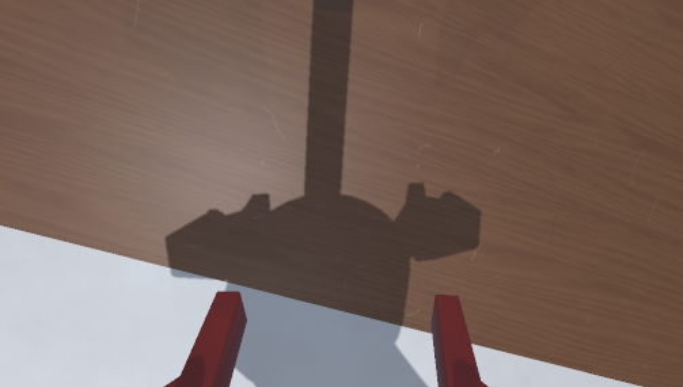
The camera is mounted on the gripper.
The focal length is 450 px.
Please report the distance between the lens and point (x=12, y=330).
About 21.2 centimeters
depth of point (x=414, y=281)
About 23.3 centimeters
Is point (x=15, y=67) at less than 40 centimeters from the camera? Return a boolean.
True
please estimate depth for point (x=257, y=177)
About 20.9 centimeters
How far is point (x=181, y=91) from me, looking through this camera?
About 19.6 centimeters
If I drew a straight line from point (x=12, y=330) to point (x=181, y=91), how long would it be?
About 13.2 centimeters
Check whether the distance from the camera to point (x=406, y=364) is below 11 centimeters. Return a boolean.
False
